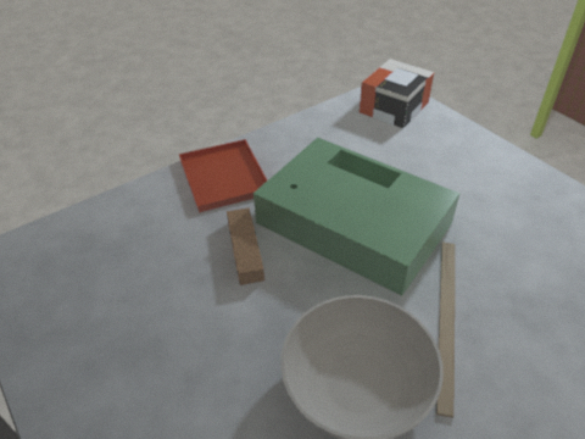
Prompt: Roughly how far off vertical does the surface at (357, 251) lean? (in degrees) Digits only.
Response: 0

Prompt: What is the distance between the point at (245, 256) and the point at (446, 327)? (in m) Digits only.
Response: 0.24

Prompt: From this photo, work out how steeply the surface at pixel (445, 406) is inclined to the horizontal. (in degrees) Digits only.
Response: 1

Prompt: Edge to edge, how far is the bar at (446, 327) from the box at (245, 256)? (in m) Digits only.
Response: 0.20

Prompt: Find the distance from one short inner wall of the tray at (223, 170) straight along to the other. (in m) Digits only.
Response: 0.12

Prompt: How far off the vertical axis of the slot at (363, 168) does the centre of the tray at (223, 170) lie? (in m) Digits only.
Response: 0.20

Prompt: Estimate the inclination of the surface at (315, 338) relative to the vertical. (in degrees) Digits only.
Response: 42

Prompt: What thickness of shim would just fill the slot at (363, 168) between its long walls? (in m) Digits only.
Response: 0.04

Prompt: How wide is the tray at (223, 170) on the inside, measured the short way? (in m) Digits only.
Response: 0.10

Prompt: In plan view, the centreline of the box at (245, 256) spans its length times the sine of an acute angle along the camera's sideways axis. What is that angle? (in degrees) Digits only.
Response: 11

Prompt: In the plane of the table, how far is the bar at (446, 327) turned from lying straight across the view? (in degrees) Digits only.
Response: 77

